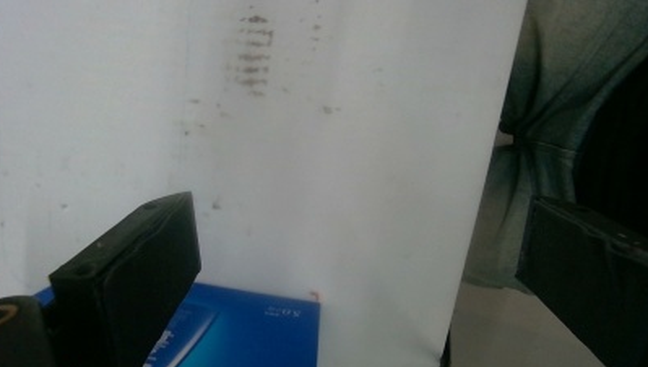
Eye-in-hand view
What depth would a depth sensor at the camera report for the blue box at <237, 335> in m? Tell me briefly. Depth: 0.290 m.
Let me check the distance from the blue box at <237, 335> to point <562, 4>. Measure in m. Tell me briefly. Around 0.492 m, point to point.
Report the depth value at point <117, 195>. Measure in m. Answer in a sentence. That's 0.349 m.
